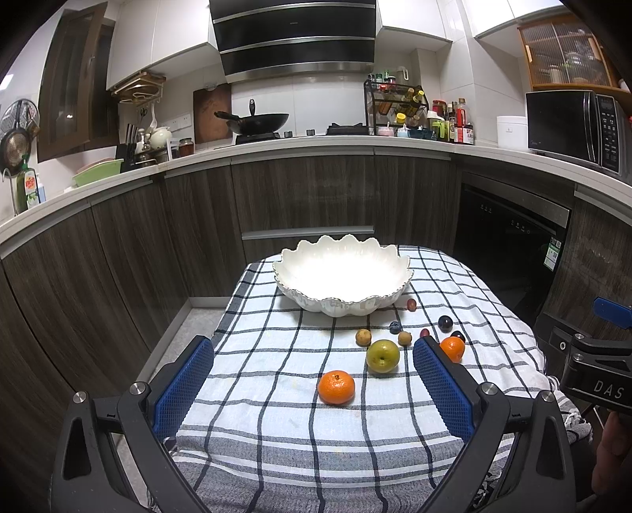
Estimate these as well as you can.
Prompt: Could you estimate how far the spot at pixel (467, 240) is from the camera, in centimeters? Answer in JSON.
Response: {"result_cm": 87.3}

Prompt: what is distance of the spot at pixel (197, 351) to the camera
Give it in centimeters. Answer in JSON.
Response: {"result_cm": 8.9}

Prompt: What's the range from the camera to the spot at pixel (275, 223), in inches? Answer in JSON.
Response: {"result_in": 40.0}

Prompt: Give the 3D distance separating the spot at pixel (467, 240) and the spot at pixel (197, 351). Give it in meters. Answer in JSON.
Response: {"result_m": 1.066}

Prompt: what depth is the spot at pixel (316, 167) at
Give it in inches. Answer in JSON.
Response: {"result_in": 35.4}

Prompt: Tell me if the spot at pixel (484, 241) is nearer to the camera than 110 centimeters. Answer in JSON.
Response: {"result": true}

